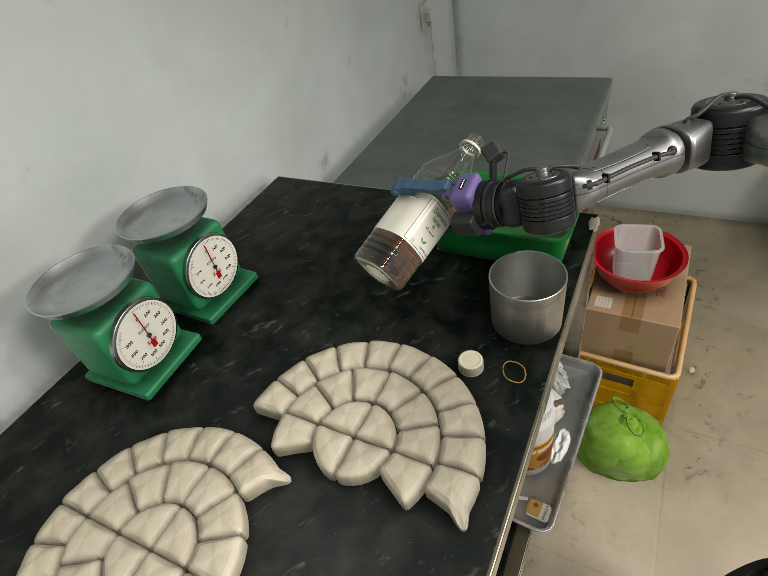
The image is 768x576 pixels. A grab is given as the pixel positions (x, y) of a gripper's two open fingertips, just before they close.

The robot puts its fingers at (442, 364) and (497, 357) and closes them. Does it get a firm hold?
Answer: No

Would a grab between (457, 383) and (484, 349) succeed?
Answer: No

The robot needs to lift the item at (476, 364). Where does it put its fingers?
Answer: [[451, 367], [491, 365]]

